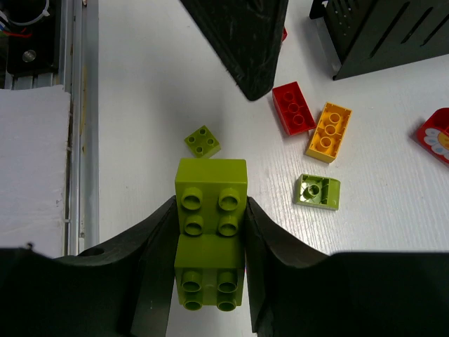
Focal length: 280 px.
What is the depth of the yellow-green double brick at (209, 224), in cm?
13.8
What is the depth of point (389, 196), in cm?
31.3
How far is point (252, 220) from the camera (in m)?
0.109
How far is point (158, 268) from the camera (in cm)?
9.3
